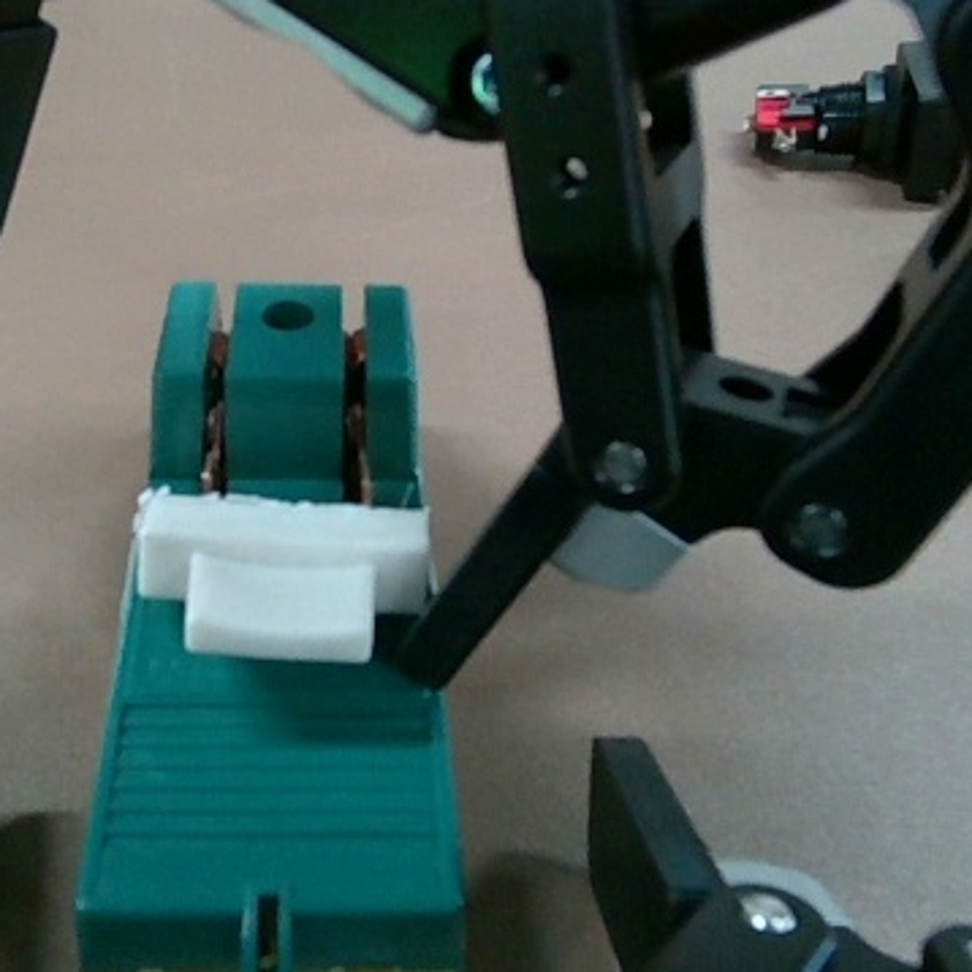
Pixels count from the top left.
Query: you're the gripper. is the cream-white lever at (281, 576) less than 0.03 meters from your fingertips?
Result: No
